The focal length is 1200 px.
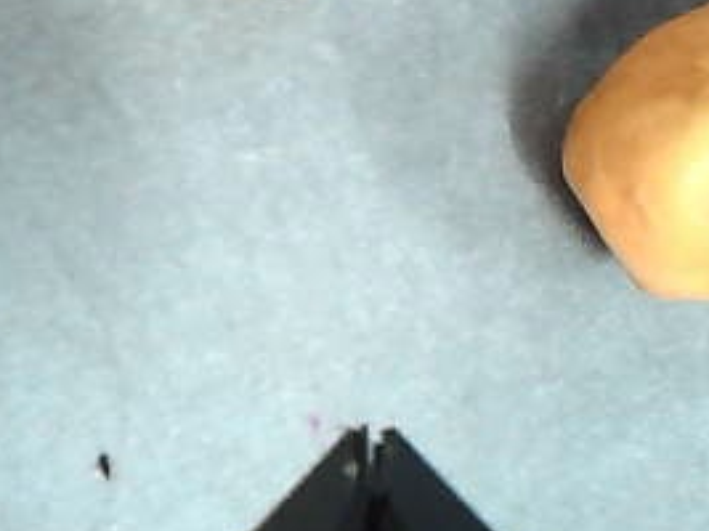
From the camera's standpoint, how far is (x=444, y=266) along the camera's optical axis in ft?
0.858

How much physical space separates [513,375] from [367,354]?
0.037 m

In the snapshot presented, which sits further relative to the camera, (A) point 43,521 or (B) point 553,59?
(B) point 553,59

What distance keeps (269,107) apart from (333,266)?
35 mm

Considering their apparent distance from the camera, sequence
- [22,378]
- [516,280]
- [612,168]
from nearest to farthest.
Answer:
[22,378] < [612,168] < [516,280]

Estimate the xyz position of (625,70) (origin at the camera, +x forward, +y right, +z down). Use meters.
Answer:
(0.251, 0.057, -0.041)

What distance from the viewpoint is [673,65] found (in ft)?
0.797

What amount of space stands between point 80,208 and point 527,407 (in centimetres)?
10.9

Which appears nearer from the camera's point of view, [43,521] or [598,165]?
[43,521]

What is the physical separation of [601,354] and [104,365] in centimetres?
11.7

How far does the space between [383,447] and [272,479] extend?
0.391 ft

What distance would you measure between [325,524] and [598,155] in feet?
0.508

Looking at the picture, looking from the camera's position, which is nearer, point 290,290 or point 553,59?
point 290,290

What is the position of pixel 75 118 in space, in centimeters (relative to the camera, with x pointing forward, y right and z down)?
(22.5, -5.2, -2.8)

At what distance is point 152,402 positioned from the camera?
231mm

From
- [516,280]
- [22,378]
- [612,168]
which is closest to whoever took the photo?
[22,378]

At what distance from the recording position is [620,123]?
242mm

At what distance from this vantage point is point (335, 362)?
249 millimetres

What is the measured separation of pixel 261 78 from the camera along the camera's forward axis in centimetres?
24.2

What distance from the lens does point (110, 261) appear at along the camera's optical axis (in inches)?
8.96

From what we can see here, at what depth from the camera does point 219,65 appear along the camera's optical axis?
0.780ft

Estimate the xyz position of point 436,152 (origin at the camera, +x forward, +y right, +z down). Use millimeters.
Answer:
(261, 18, -25)

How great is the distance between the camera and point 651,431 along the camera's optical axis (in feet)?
0.943
